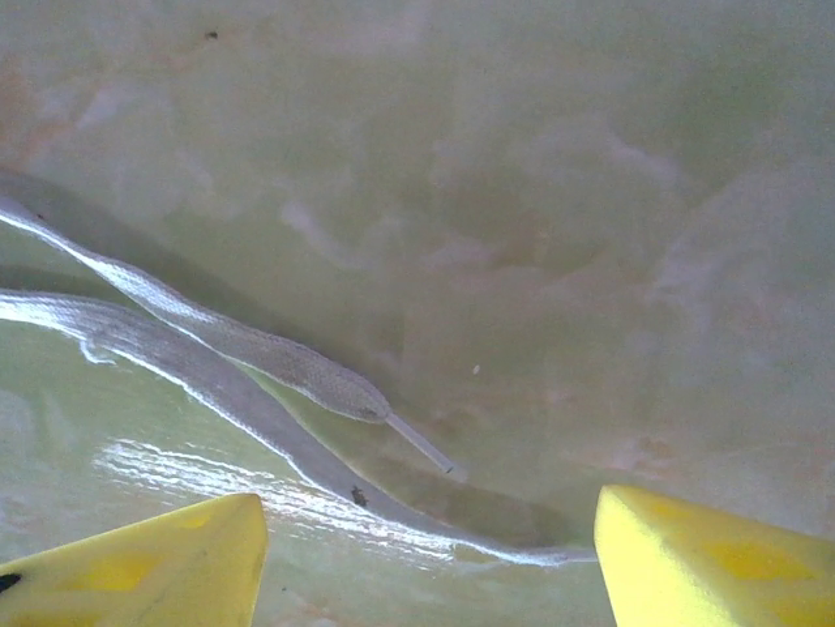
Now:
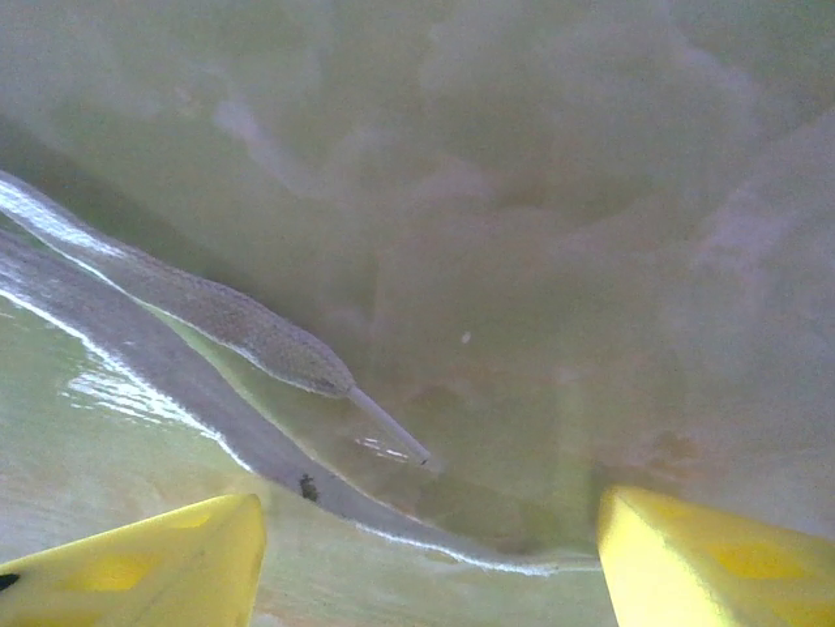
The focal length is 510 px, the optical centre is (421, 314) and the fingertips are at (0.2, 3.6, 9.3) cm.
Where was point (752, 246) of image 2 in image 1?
[690, 285]
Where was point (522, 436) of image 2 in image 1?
[527, 447]
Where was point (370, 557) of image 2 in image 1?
[410, 561]
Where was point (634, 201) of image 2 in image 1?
[596, 257]
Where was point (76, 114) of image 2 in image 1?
[180, 221]
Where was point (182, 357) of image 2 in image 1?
[257, 396]
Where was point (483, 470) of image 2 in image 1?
[498, 478]
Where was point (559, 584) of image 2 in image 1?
[569, 575]
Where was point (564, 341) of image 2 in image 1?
[553, 368]
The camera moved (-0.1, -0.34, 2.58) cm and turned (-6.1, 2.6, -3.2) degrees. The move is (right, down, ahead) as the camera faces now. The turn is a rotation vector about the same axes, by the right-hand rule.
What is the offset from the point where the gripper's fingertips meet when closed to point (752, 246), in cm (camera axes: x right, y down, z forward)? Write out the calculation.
Same point in image 1: (690, 285)
Lens distortion: small
Corrected for the turn = (690, 285) rotated by (6.1, -2.6, 3.2) degrees = (666, 246)
Parallax in x = 666 - 752 = -86 px
Pixels from centre = 666 - 421 = 245 px
Depth = (focal length · move right - pixels from centre · move ahead) / parallax = (510 · (-0.1) - 245 · 2.58) / (-86) = (-51 - 632.1) / (-86) = -683.1 / (-86) = 7.9 cm
Right of the camera = (x - centre x) · depth / focal length = (752 - 421) · 7.9 / 510 = 5.1 cm
Down from the camera = (y - centre y) · depth / focal length = (246 - 314) · 7.9 / 510 = -1.1 cm
From the fingertips = (right, down, depth) - fingertips = (5.1, -1.1, 7.9) - (0.2, 3.6, 9.3) = (4.9, -4.7, -1.4) cm
Would closing now pinch that exact spot? no
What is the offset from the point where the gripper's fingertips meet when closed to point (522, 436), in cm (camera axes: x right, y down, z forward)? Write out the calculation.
Same point in image 1: (527, 447)
Lens distortion: small
Corrected for the turn = (527, 447) rotated by (6.1, -2.6, 3.2) degrees = (495, 394)
Parallax in y = 394 - 436 = -42 px
Pixels from centre = 394 - 314 = 80 px
Depth = (focal length · move down - pixels from centre · move ahead) / parallax = (510 · (-0.34) - 80 · 2.58) / (-42) = (-173.4 - 206.4) / (-42) = -379.8 / (-42) = 9.0 cm
Right of the camera = (x - centre x) · depth / focal length = (522 - 421) · 9.0 / 510 = 1.8 cm
Down from the camera = (y - centre y) · depth / focal length = (436 - 314) · 9.0 / 510 = 2.2 cm
From the fingertips = (right, down, depth) - fingertips = (1.8, 2.2, 9.0) - (0.2, 3.6, 9.3) = (1.6, -1.4, -0.3) cm
Would closing now pinch that exact spot? maybe
